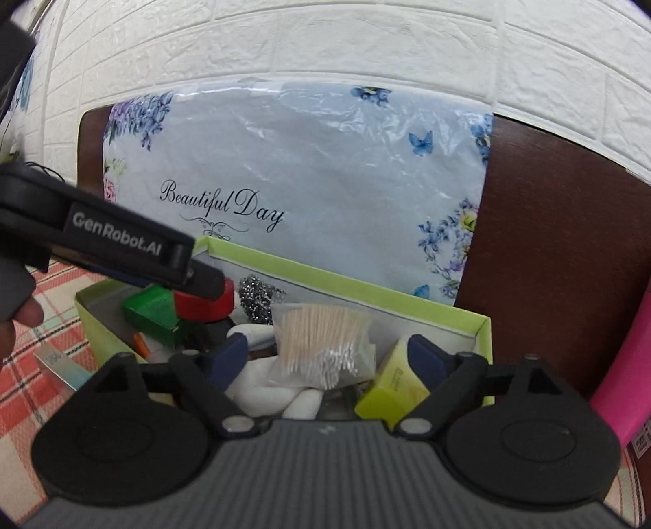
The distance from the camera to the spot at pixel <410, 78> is 20.5cm.
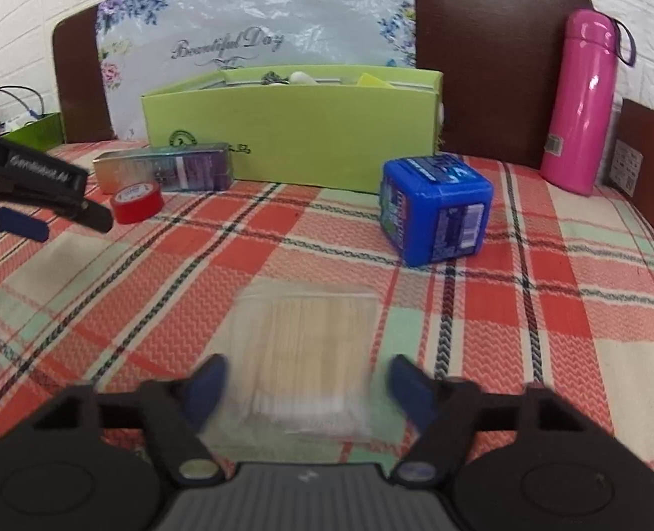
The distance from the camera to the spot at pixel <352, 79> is 39.0cm.
